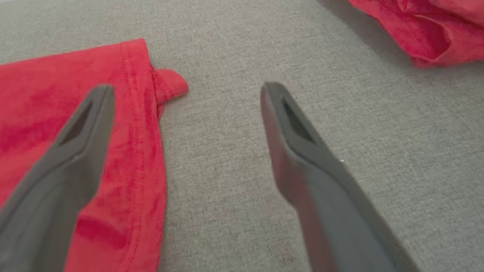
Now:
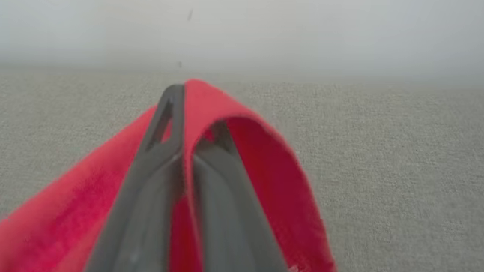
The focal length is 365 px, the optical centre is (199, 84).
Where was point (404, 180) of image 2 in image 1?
out of view
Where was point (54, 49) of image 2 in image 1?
out of view
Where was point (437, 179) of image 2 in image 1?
out of view
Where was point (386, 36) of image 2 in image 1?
out of view
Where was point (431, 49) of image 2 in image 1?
out of view
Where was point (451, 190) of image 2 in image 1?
out of view
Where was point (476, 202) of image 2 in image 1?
out of view
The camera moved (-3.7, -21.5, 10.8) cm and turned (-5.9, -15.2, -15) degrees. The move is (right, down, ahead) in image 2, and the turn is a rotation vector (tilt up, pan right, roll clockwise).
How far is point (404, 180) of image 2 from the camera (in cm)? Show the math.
Same point in image 1: out of view, so can't triangulate
Depth by eye ≈ 26.8 cm
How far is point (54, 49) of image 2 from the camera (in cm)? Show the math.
Same point in image 1: out of view, so can't triangulate
Depth by eye ≈ 58.7 cm
